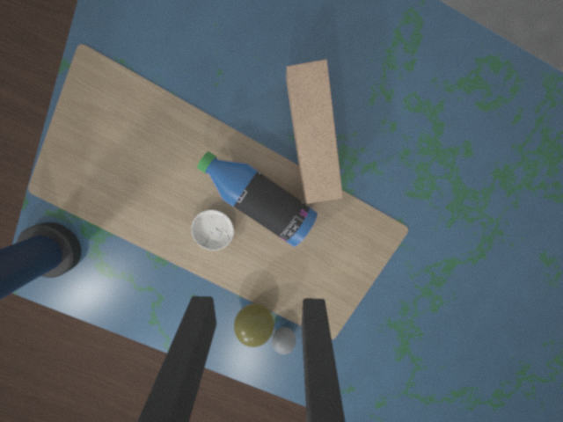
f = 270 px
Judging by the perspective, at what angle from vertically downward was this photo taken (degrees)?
13

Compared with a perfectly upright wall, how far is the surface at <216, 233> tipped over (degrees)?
90

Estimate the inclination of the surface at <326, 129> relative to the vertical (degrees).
90

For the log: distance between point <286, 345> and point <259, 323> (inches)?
3

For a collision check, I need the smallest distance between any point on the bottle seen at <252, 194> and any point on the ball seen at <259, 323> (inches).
5

